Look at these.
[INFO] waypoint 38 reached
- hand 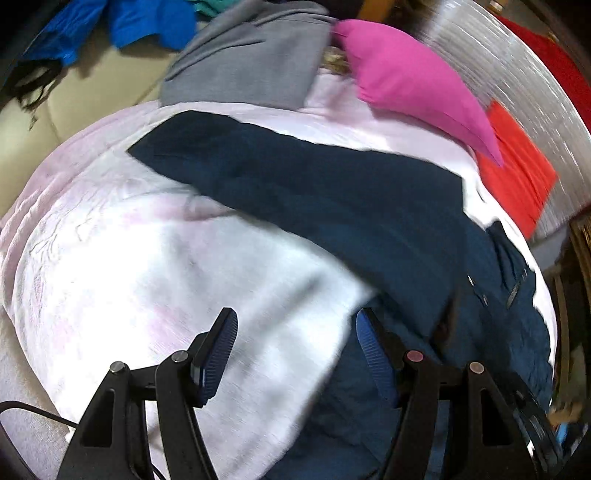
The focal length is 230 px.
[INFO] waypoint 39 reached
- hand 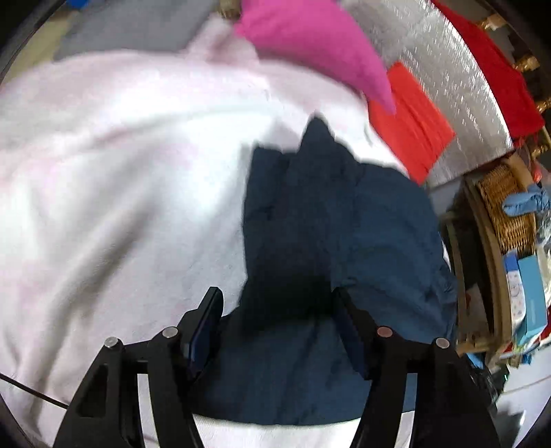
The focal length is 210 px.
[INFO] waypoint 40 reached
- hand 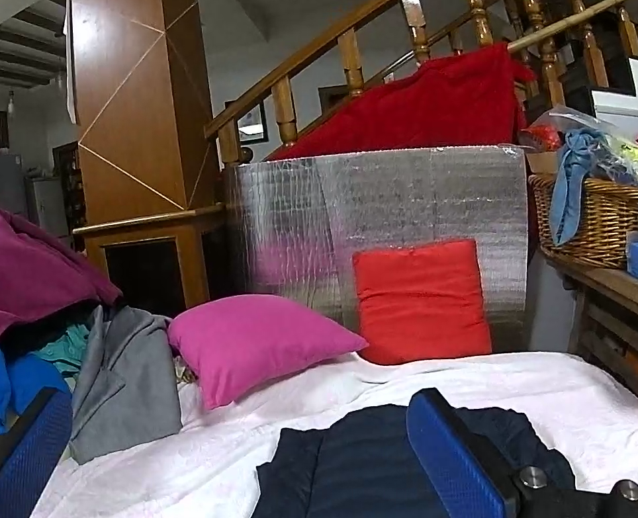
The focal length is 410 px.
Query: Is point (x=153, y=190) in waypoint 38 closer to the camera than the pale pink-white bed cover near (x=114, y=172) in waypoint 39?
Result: no
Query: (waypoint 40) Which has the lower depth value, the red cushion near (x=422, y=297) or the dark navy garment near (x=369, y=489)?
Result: the dark navy garment
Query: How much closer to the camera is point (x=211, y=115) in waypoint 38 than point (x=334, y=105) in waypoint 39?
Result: 0.13 m
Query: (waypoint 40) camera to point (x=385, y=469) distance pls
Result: 0.53 m
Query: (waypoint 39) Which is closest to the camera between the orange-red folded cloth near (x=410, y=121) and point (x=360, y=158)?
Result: point (x=360, y=158)
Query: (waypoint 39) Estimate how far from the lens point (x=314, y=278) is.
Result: 0.12 m
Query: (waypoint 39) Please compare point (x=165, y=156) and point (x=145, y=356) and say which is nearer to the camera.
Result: point (x=145, y=356)
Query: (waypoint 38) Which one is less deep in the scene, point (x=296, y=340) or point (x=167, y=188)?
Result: point (x=296, y=340)
